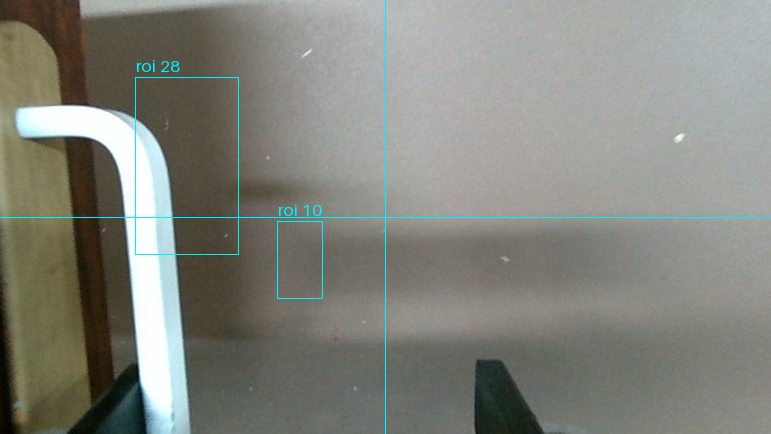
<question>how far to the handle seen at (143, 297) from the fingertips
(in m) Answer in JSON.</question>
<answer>{"value_m": 0.062}</answer>
